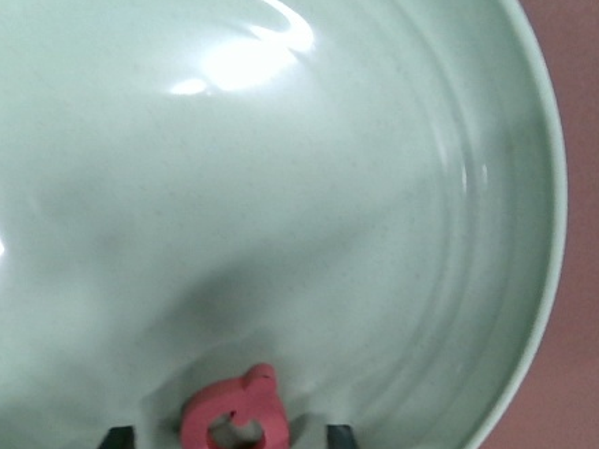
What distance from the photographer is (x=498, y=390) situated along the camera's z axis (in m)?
0.14

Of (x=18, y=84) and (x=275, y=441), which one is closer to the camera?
(x=18, y=84)

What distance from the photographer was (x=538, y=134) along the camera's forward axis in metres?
0.13

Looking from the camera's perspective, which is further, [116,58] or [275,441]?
[275,441]

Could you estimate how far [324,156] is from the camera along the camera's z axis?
5.72 inches

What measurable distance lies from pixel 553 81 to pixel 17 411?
18.0 cm

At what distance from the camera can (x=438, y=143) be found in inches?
5.71

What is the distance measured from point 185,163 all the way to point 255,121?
2.2cm

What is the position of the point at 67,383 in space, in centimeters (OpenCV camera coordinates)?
(-6.8, 4.7, 14.9)

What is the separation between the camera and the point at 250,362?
15.5 centimetres

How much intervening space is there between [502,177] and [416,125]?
2.6cm

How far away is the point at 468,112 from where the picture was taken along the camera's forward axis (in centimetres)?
14.0

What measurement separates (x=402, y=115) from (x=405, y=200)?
2.3 centimetres

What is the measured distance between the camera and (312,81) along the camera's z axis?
141 millimetres

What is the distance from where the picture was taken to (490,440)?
0.572 feet

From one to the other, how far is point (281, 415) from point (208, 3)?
0.12m

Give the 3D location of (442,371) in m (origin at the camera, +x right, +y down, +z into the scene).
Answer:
(0.041, 0.042, 0.153)

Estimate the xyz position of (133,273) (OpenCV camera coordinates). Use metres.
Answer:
(-0.047, 0.014, 0.146)

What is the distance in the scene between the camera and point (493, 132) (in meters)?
0.14

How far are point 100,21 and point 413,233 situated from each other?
0.10 m
